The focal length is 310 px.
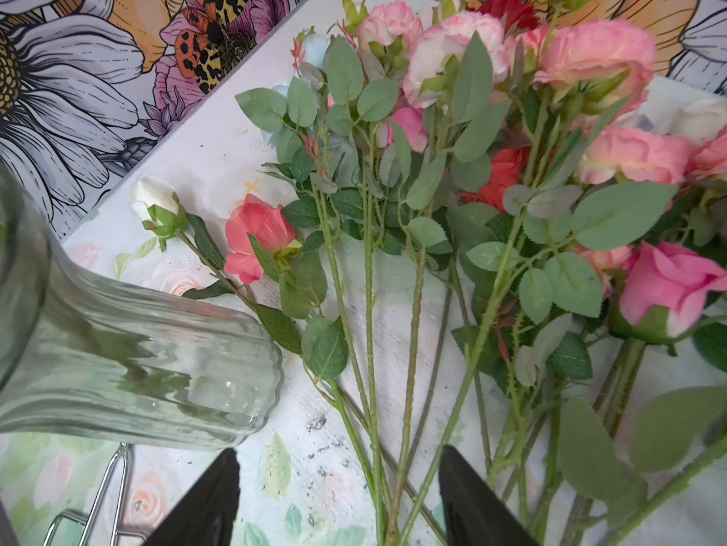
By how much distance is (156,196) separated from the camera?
294mm

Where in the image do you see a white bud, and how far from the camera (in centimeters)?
[154, 199], 29.2 centimeters

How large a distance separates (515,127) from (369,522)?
0.300m

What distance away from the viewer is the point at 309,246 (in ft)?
0.945

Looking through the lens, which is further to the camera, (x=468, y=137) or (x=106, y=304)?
(x=468, y=137)

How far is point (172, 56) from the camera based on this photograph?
0.400m

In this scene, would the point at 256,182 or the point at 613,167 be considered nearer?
the point at 613,167

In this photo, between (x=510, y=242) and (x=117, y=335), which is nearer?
(x=117, y=335)

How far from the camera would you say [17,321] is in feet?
0.232

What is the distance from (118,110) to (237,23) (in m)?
0.210

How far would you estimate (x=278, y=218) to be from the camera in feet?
0.923

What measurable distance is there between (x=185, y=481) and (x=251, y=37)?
56.2 cm

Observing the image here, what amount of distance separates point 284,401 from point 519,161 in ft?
0.856

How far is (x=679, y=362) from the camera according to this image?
0.247 meters

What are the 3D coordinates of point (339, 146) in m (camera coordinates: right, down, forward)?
(-0.026, -0.116, 0.305)

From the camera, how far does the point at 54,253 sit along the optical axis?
0.092 m

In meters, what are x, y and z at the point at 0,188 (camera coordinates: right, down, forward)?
(-0.103, -0.023, 0.078)

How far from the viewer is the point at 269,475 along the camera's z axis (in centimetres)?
23.5
